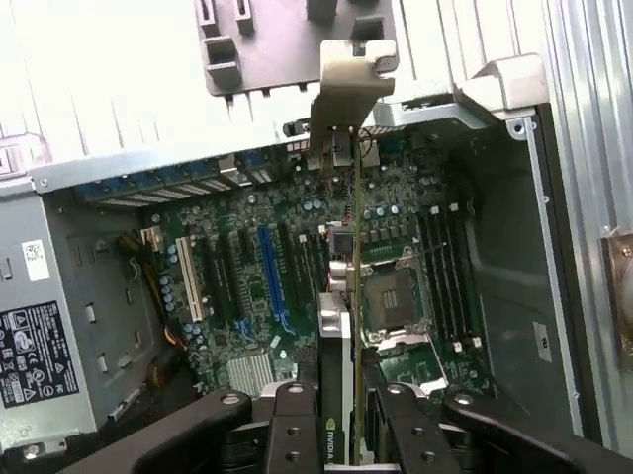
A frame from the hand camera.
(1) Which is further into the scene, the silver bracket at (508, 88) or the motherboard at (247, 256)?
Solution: motherboard
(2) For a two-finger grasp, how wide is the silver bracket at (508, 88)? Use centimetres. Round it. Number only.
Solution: 4
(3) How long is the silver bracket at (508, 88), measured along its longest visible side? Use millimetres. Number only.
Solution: 58
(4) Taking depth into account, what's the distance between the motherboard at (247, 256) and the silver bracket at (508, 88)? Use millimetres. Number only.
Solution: 271
